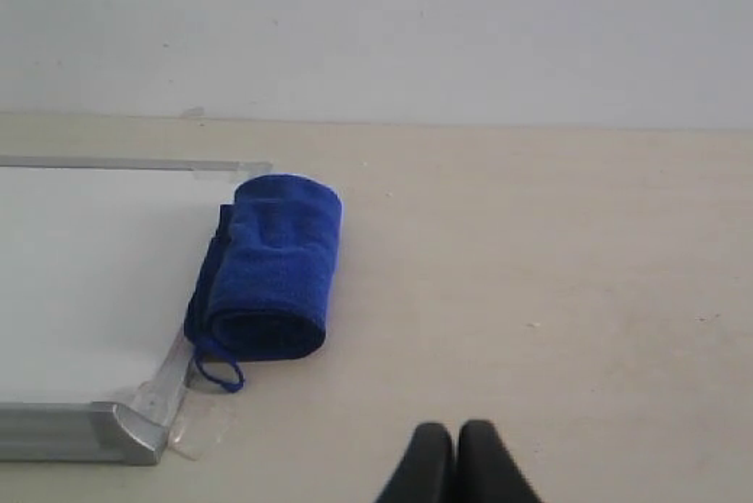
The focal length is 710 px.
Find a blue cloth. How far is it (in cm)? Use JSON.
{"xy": [268, 268], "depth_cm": 40.2}
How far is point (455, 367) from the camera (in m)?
0.400
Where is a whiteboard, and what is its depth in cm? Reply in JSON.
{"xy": [87, 268], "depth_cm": 46.7}
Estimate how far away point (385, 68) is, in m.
0.651
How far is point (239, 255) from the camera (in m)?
0.412
